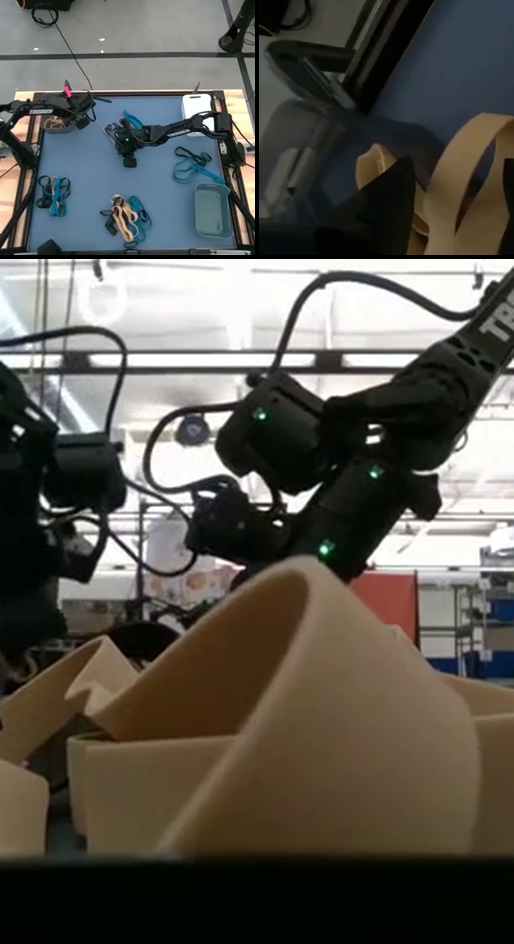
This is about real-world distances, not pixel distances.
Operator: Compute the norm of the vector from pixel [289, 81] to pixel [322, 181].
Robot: About 0.089 meters apart.
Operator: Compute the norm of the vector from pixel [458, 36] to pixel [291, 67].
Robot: About 0.125 meters apart.
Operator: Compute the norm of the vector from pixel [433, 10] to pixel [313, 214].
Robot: About 0.190 meters apart.
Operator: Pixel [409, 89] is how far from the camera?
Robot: Roughly 0.186 meters.
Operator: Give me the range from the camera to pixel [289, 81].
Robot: It's 0.203 meters away.
